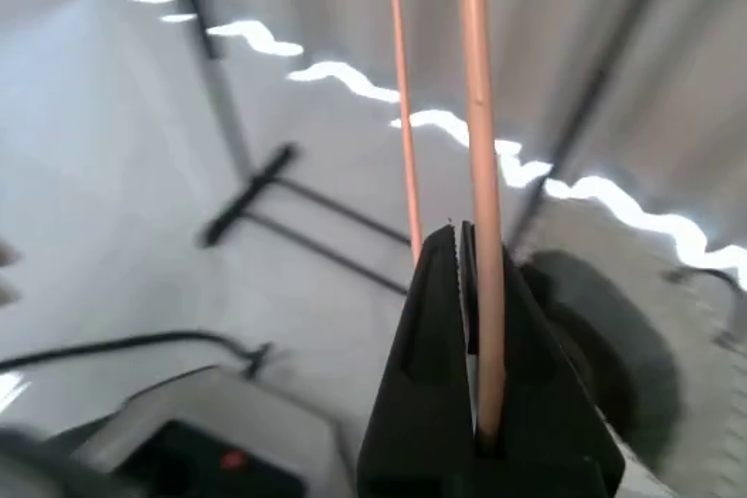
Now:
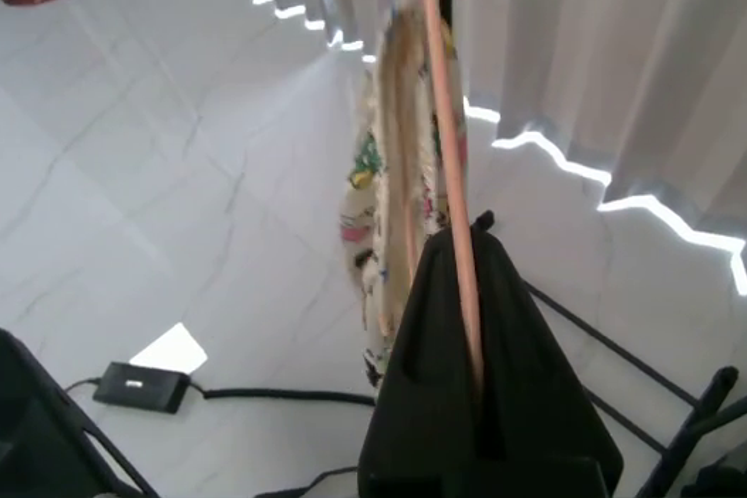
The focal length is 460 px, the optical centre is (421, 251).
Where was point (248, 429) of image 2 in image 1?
[53, 391]
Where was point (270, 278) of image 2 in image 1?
[56, 235]
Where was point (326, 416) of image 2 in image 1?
[144, 358]
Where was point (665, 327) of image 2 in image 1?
[459, 220]
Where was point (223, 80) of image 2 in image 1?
out of view
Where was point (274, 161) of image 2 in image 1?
[41, 110]
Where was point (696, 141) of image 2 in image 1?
[461, 54]
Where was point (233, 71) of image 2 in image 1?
out of view
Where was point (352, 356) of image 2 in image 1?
[165, 296]
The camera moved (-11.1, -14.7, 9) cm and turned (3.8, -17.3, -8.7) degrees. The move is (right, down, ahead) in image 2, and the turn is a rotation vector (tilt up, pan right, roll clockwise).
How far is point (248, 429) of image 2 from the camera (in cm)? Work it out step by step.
Same point in image 1: (53, 391)
Lens distortion: small
Corrected for the turn = (53, 391) rotated by (-3.8, 17.3, 8.7) degrees = (221, 359)
Parallax in y = 359 - 429 = -70 px
Pixels from centre = 359 - 251 = 108 px
Depth = (focal length * move down - pixels from centre * move ahead) / parallax = (460 * (-14.7) - 108 * 9) / (-70) = (-6762 - 972) / (-70) = -7734 / (-70) = 110.5 cm
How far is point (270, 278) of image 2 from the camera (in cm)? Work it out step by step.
Same point in image 1: (56, 235)
Lens distortion: small
Corrected for the turn = (56, 235) rotated by (-3.8, 17.3, 8.7) degrees = (247, 229)
Parallax in y = 229 - 278 = -49 px
Pixels from centre = 229 - 251 = -22 px
Depth = (focal length * move down - pixels from centre * move ahead) / parallax = (460 * (-14.7) - (-22) * 9) / (-49) = (-6762 - (-198)) / (-49) = -6564 / (-49) = 134.0 cm
